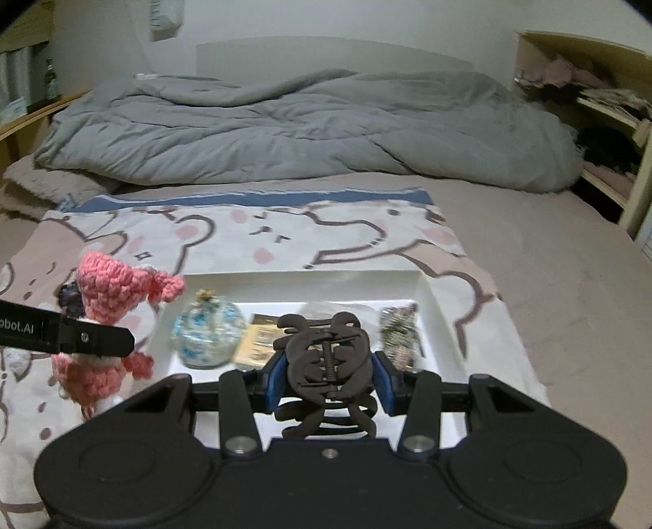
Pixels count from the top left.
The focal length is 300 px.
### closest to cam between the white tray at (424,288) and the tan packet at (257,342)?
the tan packet

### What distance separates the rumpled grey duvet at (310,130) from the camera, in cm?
73.7 centimetres

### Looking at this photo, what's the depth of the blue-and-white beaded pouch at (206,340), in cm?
30.7 centimetres

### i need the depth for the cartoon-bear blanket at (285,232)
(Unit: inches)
20.8 inches

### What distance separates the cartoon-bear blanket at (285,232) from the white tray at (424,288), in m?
0.272 metres

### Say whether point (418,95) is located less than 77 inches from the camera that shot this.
yep

